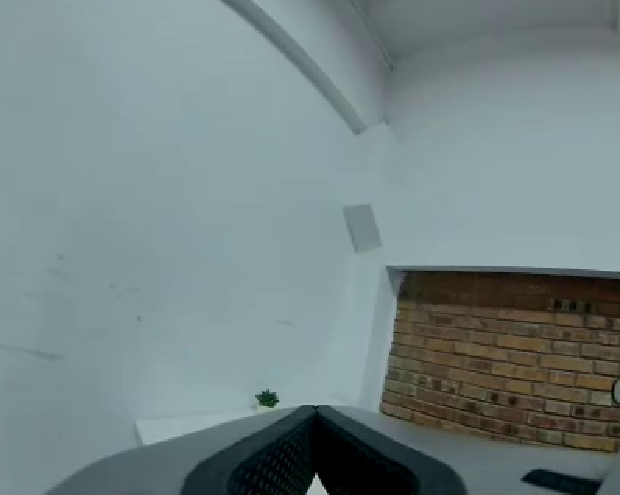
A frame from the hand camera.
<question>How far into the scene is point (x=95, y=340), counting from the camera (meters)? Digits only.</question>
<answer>0.359</answer>
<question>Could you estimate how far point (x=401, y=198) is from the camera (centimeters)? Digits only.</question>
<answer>111.9</answer>
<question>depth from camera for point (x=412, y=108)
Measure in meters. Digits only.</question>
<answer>1.290</answer>
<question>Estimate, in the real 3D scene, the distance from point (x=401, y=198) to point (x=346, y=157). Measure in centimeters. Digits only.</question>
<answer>33.0</answer>
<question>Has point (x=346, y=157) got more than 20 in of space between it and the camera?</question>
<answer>Yes</answer>
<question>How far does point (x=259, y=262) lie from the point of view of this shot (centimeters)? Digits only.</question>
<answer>71.6</answer>
